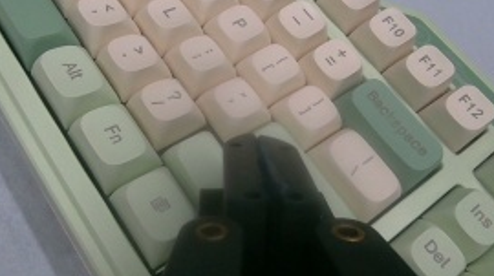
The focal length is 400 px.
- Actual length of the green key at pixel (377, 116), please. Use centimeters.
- 3.4 cm
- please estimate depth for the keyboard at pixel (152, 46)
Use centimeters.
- 12.3 cm
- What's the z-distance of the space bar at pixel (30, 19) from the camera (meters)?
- 0.119 m
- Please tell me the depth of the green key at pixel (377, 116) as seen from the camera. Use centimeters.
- 12.4 cm
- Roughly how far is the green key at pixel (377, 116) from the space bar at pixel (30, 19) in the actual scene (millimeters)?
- 110 mm
